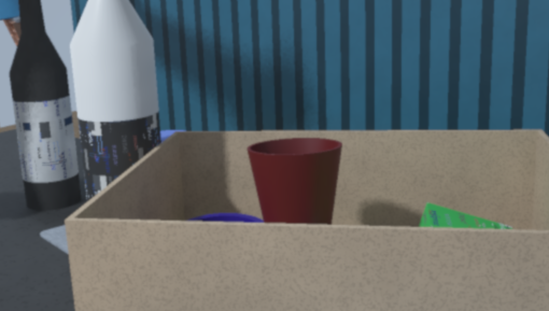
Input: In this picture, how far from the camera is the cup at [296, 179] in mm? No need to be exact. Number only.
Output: 625
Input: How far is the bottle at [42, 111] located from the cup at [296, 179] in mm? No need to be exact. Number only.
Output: 426
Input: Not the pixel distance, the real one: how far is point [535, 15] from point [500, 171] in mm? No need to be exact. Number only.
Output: 301
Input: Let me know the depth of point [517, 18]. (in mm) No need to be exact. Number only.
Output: 967
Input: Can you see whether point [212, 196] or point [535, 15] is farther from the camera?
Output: point [535, 15]
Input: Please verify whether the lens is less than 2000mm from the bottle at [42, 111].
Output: Yes.
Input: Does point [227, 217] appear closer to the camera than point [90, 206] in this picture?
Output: No.
